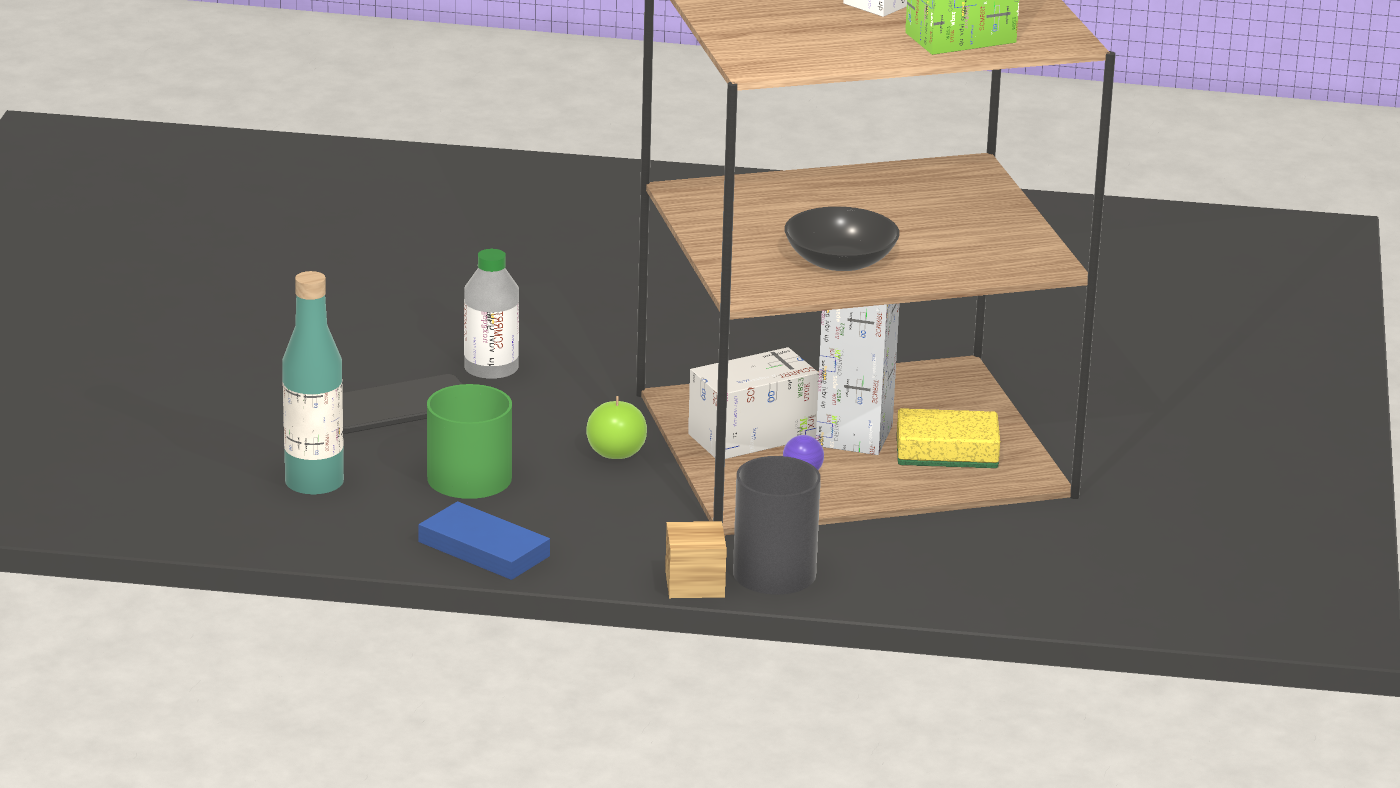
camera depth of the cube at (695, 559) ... 12.6 feet
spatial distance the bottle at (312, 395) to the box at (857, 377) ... 1.9 feet
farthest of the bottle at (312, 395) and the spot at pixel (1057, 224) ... The spot at pixel (1057, 224)
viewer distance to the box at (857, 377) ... 13.4 feet
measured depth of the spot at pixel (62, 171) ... 15.5 feet
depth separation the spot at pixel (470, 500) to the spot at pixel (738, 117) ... 10.0 feet
